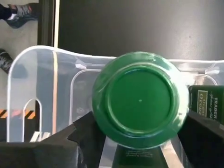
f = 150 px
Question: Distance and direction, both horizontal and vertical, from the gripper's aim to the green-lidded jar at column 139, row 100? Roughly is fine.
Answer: Left by 0 inches and up by 1 inch.

